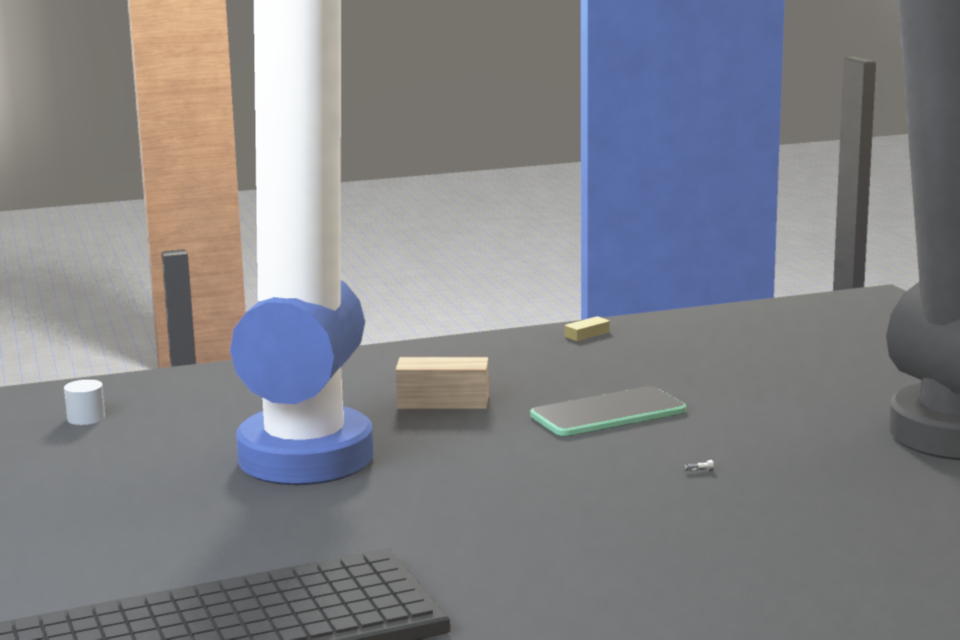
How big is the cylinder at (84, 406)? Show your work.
Real size ≈ 4.4 cm
Edge pixels: (82, 380), (86, 423)
Size in the image = sqrt((86 - 82)^2 + (423 - 380)^2) = 43 px
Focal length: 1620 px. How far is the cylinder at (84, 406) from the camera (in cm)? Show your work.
Distance = focal length * real size / size in the image = 1620 * 4.4 / 43 = 165.8 cm
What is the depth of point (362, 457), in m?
1.470
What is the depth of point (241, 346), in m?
1.424
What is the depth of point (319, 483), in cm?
144.9
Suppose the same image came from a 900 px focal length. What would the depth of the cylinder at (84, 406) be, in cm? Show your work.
Distance = focal length * real size / size in the image = 900 * 4.4 / 43 = 92.1 cm
